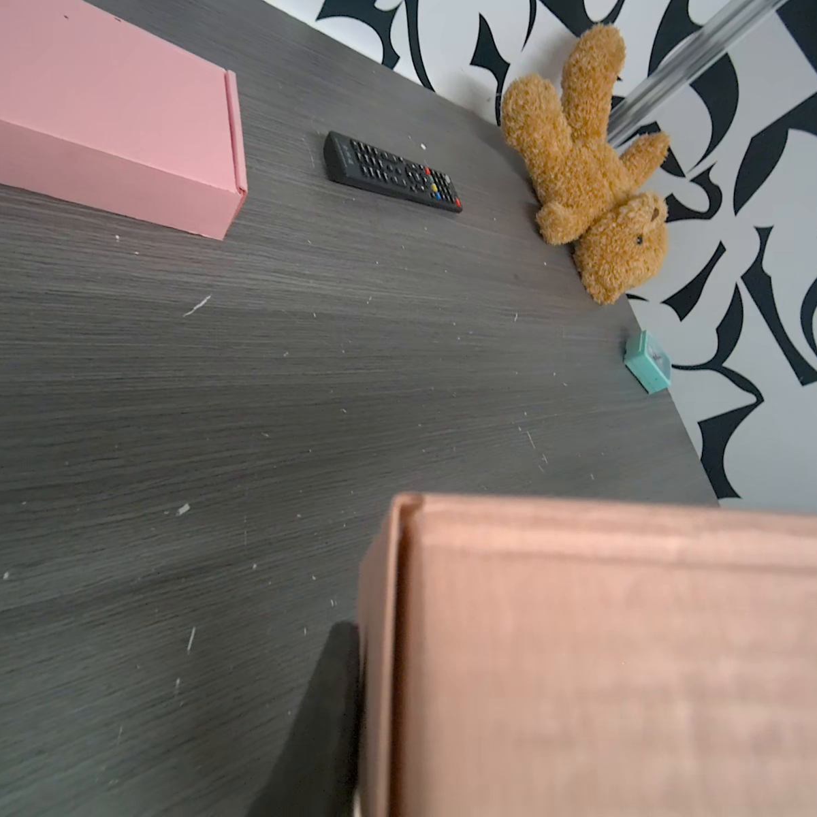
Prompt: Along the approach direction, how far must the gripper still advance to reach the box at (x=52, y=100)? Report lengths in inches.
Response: About 8.2 in, forward only.

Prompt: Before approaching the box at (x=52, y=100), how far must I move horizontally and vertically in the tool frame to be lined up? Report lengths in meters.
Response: Shift 0.161 m left and 0.107 m up.

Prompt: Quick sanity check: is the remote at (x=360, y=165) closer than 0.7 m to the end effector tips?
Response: Yes.

